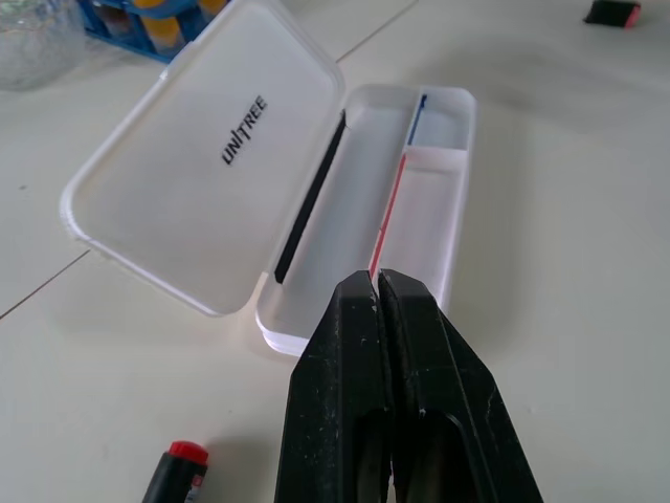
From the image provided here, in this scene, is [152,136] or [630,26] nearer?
[152,136]

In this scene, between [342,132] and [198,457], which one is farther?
[342,132]

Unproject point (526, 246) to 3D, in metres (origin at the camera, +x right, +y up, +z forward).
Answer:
(0.099, 0.004, 0.214)

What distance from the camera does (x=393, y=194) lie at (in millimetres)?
243

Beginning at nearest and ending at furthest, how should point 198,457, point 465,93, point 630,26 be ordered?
point 198,457
point 465,93
point 630,26

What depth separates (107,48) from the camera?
1.301ft

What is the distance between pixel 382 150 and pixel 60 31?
1.078ft

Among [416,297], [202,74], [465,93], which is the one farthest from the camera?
[465,93]

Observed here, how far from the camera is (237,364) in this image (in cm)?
19.2

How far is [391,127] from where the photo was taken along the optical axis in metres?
0.277

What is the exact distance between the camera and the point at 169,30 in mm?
360

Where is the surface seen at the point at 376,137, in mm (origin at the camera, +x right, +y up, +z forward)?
(27, 77, 273)

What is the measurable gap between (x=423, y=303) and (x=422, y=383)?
0.72 inches

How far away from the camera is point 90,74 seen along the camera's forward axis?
36.7cm

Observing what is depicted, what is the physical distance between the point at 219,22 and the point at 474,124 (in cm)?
15.9

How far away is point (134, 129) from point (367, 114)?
0.160m

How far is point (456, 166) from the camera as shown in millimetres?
238

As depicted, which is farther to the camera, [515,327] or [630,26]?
[630,26]

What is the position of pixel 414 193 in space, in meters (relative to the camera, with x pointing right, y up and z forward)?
(0.046, 0.035, 0.240)

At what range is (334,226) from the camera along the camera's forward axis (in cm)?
23.5

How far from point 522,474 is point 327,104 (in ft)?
0.867

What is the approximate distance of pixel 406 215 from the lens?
9.12 inches

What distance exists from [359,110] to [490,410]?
0.262 metres
